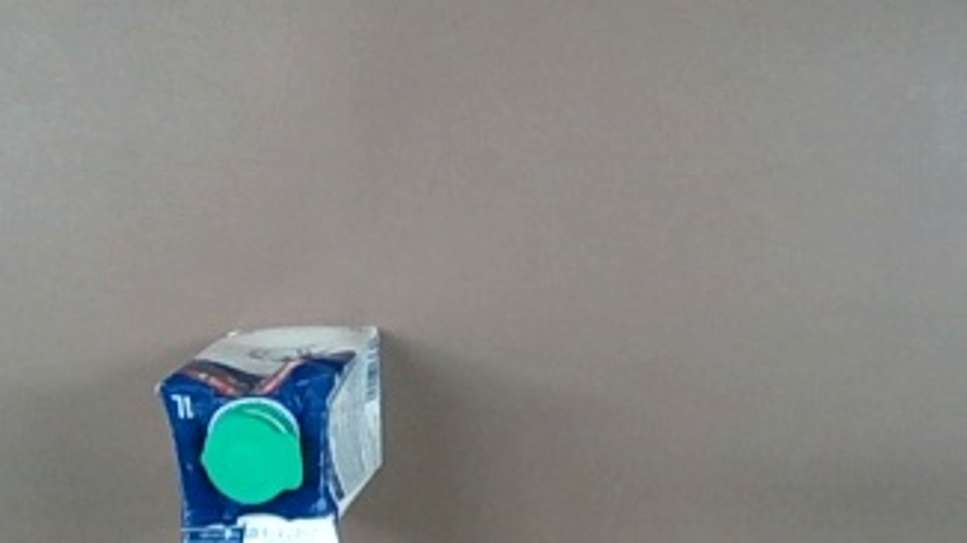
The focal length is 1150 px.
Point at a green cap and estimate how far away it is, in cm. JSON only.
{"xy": [250, 455], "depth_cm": 37.4}
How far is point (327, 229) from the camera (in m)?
0.564
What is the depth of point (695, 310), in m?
0.566
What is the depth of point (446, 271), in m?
0.565
